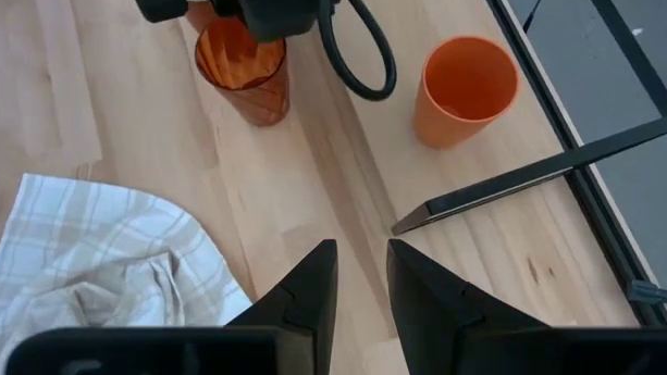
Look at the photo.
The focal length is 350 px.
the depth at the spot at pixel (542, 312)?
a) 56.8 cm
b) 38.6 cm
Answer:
b
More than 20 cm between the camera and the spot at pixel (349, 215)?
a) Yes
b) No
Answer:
a
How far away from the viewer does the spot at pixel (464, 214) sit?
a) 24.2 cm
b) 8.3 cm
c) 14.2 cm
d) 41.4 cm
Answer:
d
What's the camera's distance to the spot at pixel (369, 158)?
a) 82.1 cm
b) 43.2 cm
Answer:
b
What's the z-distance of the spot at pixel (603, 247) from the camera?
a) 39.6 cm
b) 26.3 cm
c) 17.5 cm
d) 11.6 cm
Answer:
a
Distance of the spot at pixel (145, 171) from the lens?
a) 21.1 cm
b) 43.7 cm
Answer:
b
